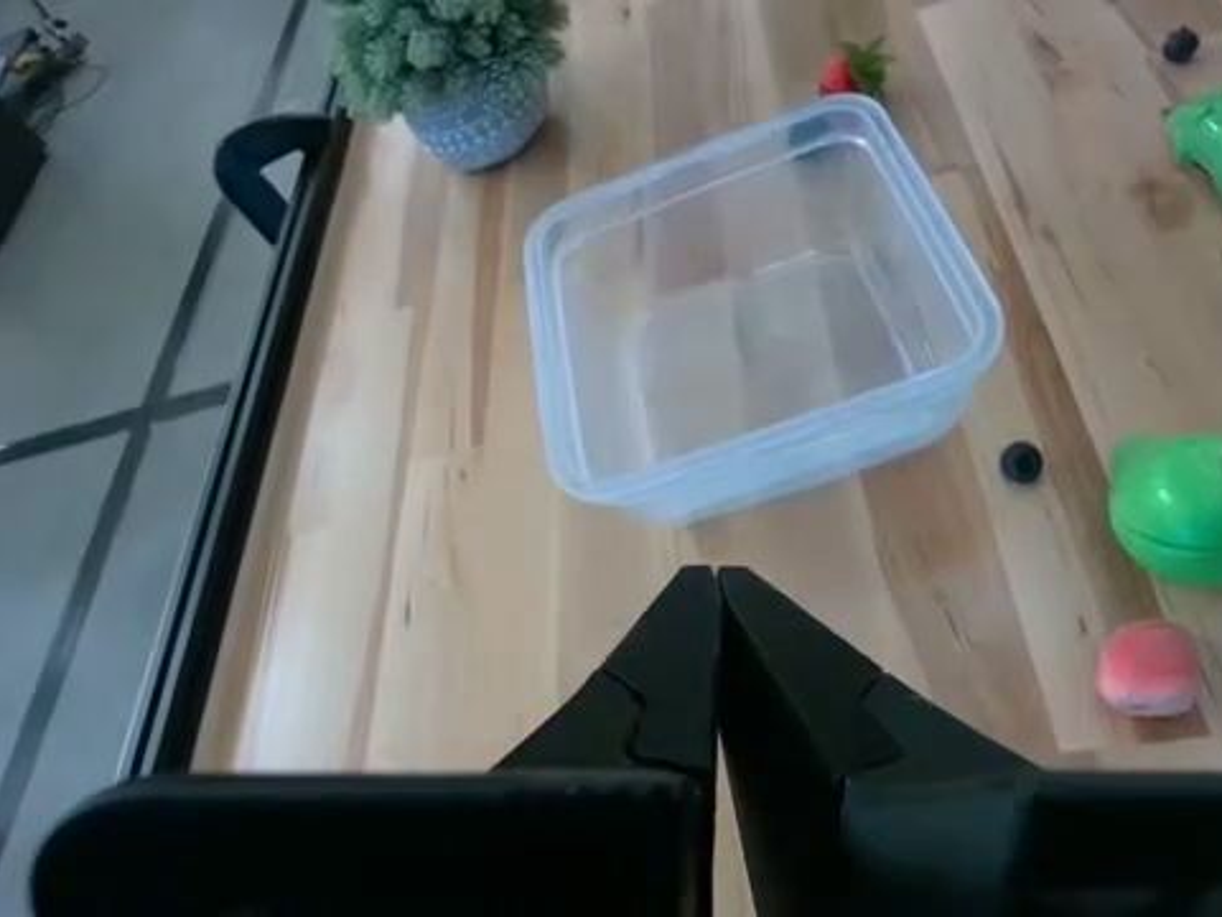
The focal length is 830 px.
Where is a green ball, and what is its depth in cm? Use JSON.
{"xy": [1202, 497], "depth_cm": 24.7}
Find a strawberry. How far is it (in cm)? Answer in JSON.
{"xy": [859, 67], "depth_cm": 43.0}
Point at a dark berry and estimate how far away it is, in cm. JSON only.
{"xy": [1022, 457], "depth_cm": 30.8}
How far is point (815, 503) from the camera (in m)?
0.332
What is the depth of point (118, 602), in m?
1.826
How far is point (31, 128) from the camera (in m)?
3.415
